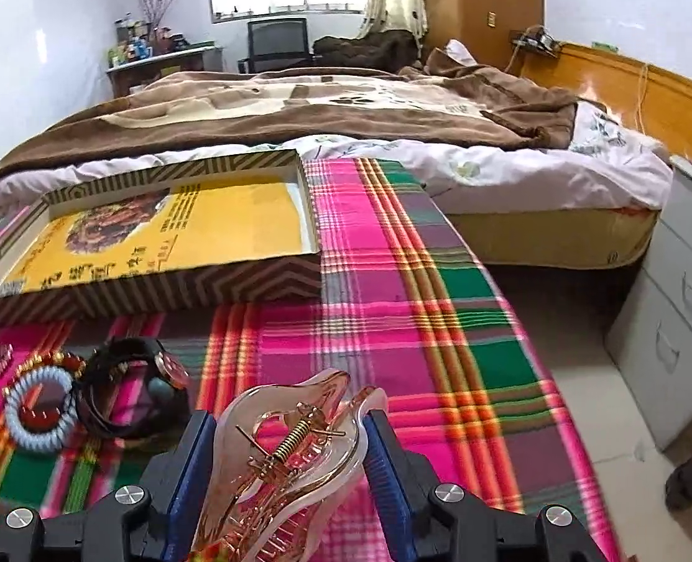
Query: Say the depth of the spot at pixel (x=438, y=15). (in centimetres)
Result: Depth: 199.8 centimetres.
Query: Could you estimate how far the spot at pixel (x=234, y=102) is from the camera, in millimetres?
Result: The spot at pixel (x=234, y=102) sits about 1065 millimetres away.
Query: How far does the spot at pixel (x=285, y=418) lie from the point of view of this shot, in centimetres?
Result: Maybe 12.0 centimetres.
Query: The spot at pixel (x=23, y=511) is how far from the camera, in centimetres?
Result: The depth is 4.6 centimetres.
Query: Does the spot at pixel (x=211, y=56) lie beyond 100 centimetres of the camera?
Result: Yes
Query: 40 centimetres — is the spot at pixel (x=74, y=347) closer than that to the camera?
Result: Yes
